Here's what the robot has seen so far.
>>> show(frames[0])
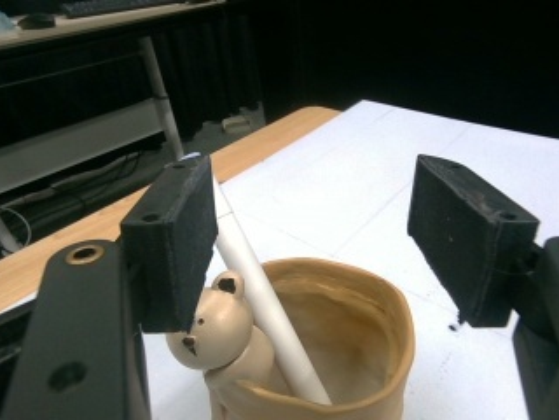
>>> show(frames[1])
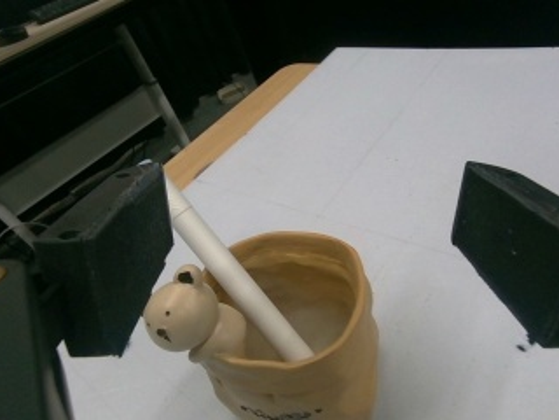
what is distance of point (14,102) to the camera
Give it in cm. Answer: 135.7
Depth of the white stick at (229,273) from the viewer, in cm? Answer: 16.3
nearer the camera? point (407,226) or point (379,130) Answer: point (407,226)
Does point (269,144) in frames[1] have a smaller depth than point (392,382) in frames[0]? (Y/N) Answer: N
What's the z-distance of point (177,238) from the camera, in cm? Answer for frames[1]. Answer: 32.4
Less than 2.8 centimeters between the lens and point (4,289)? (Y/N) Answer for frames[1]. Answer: N
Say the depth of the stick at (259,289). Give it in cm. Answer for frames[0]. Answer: 14.7
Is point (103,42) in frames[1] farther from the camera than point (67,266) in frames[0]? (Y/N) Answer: Y
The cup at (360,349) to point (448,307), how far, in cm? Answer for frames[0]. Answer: 8.5
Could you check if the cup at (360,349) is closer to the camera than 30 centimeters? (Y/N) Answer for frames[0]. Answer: Y
